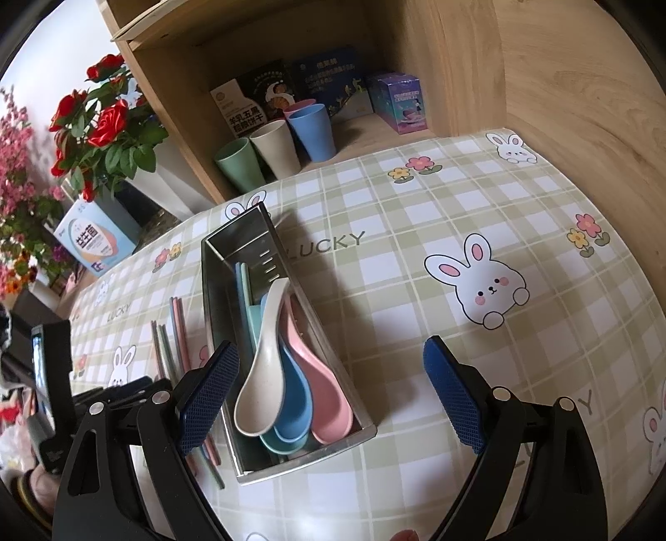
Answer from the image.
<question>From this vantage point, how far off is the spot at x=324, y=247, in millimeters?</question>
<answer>Somewhere near 283mm.</answer>
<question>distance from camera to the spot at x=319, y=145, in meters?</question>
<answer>It's about 0.437m away.</answer>
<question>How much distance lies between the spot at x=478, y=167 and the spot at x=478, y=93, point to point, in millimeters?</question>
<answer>Approximately 156mm.</answer>
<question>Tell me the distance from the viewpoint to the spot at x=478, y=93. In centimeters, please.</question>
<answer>Approximately 29.0cm.</answer>
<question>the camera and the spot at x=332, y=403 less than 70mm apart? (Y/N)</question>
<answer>N.</answer>
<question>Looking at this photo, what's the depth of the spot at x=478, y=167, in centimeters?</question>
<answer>It's about 29.1cm away.</answer>
